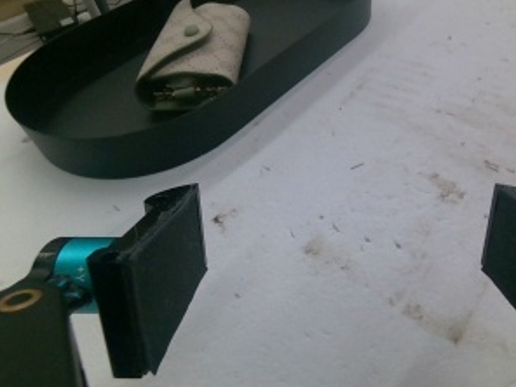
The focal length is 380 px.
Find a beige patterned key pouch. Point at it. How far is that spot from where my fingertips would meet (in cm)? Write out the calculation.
Where the fingertips would meet: pixel (344, 223), depth ≈ 11.2 cm
Beige patterned key pouch: pixel (190, 67), depth ≈ 23.4 cm
Ahead = object depth - fingertip depth = 23.4 - 11.2 = 12.2 cm
Right of the fingertips ≈ -8.4 cm
Down from the fingertips ≈ -9.0 cm
Total distance = √(ahead² + right² + down²) = √(12.2² + (-8.4)² + (-9.0)²) = 17.3 cm
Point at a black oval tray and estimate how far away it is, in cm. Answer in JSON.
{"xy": [61, 77], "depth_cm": 26.4}
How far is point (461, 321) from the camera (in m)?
0.146
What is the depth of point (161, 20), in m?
0.306
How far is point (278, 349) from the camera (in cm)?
14.4
